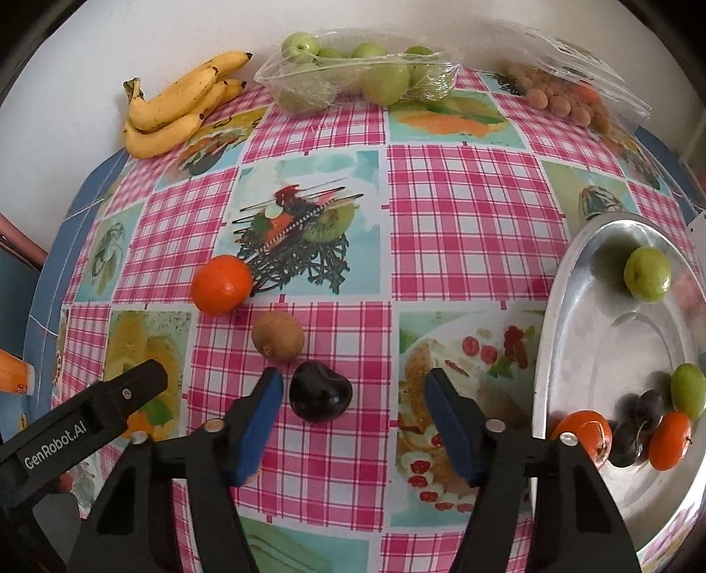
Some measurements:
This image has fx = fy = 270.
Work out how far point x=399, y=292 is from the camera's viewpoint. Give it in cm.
14.1cm
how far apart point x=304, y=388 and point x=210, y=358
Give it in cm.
7.4cm
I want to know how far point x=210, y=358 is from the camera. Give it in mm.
146mm
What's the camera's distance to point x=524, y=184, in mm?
151mm
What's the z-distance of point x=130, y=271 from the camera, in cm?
18.8cm
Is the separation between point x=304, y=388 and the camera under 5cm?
nope
